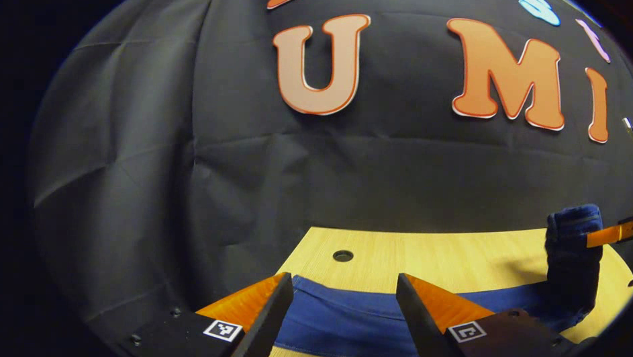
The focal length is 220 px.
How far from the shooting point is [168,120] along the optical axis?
543 millimetres

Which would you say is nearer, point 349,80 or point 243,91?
point 349,80

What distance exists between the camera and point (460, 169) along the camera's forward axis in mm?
509

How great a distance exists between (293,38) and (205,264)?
0.925 metres

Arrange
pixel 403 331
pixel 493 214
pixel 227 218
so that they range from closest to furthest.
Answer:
pixel 403 331
pixel 493 214
pixel 227 218

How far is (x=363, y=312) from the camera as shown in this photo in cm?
36.5

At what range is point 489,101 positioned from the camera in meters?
0.395

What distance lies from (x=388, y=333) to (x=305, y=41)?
2.760 ft

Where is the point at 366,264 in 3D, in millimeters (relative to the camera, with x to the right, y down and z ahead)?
(134, 271, 540)

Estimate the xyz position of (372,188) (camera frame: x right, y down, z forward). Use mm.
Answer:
(170, 34, 631)

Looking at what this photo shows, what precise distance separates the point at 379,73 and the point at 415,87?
0.099 meters

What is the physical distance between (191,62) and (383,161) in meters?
0.781

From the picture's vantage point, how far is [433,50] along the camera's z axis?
0.395 m

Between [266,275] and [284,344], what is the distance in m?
0.514

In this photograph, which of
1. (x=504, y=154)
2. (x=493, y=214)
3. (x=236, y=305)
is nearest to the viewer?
(x=236, y=305)

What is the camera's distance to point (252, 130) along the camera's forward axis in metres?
0.671

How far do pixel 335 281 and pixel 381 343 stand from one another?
0.746 ft

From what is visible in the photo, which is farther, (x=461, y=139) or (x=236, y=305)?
(x=461, y=139)

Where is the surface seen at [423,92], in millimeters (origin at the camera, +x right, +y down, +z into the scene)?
(262, -253, 456)

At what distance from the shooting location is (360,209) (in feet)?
2.246

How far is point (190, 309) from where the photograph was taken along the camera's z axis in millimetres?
545

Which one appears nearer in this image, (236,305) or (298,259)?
(236,305)

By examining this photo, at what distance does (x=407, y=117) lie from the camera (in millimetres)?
500
